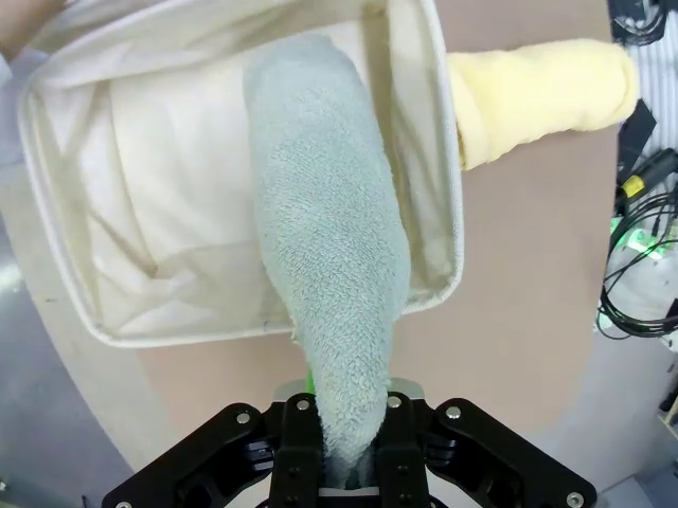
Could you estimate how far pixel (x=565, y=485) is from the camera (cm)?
7.0 cm
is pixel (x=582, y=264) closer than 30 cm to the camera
no
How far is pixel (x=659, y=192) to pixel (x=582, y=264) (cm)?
31.0 cm
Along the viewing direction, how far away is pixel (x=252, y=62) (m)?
0.291 m
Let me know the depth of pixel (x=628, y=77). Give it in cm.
25.2 cm
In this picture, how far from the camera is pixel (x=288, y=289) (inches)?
5.2 in
